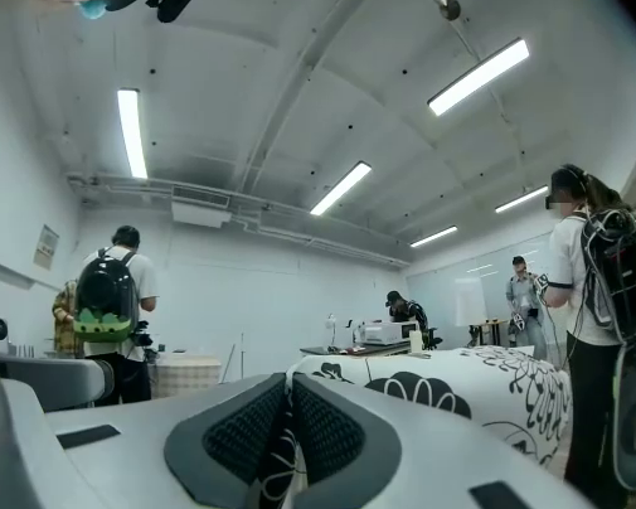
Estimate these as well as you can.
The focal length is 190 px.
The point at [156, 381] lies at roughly 0.81m from the camera.
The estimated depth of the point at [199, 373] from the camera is 0.99m.
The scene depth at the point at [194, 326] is 2.49m.
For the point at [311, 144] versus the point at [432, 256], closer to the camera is the point at [311, 144].
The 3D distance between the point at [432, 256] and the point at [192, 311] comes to 6.26m.
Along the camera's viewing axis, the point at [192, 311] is 2.54m out.
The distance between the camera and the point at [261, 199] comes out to 2.79m.
